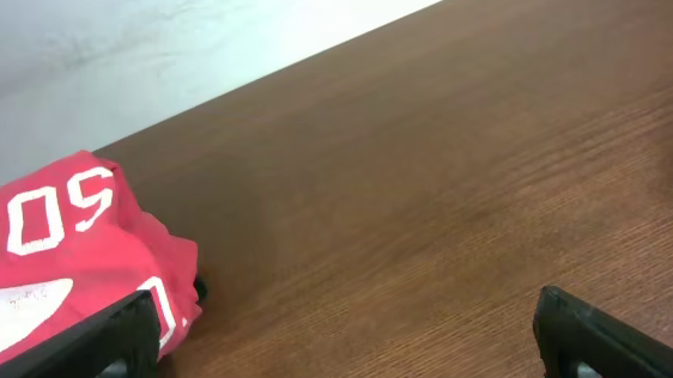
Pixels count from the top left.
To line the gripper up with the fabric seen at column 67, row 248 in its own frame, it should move 176 mm to the left and 77 mm down.
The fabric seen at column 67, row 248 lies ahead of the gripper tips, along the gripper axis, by 124 mm.
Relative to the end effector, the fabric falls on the left.
